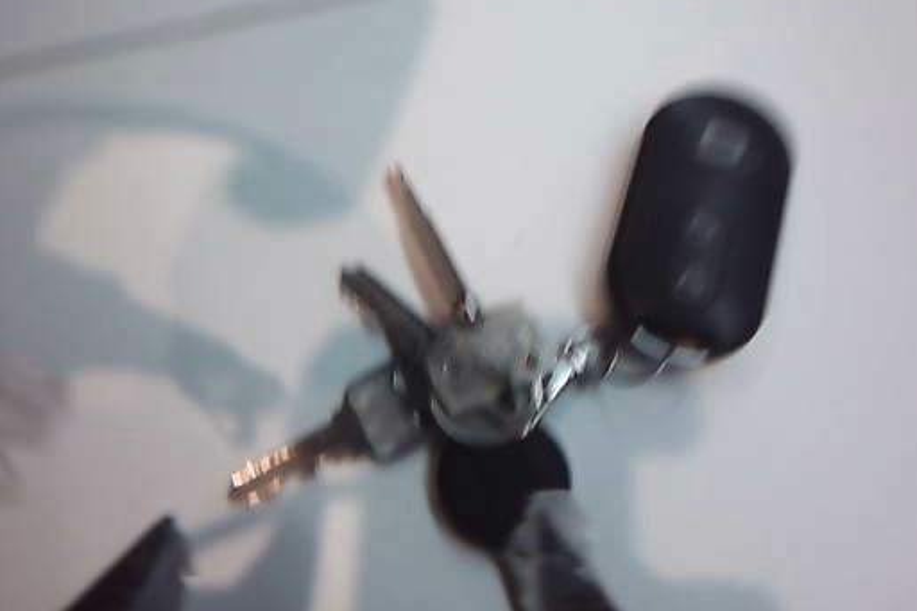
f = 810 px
From the camera's angle, does the fob head right if it's pushed at the thin key at (375, 427)? no
Where should a robot be, right or left of the fob, to push it away from the side edge of the picture it's nearest? right
Rotating the picture 90 degrees counterclockwise, which would sit farther left, the thin key at (375, 427) or the fob? the fob
